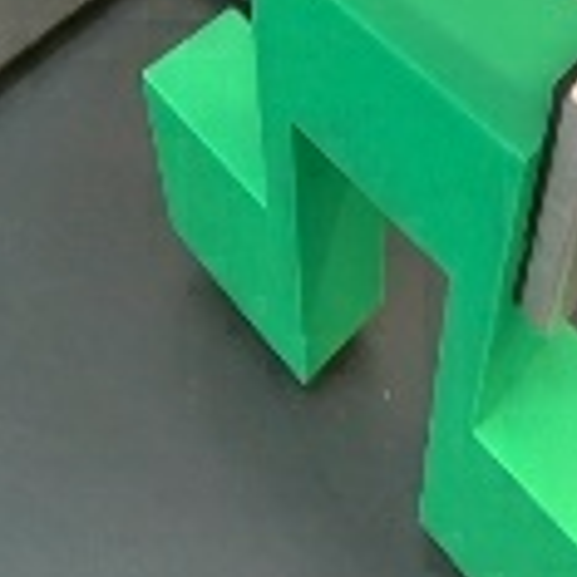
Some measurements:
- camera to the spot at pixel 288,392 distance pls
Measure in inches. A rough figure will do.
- That's 9 inches.
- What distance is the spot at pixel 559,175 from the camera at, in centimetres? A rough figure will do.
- It's 12 centimetres away.
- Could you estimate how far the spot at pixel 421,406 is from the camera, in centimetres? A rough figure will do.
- I'd say 21 centimetres.
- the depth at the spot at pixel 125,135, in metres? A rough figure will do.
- 0.28 metres from the camera.
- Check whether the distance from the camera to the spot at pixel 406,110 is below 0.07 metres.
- no
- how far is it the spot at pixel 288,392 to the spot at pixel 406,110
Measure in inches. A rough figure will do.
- Looks like 4 inches.
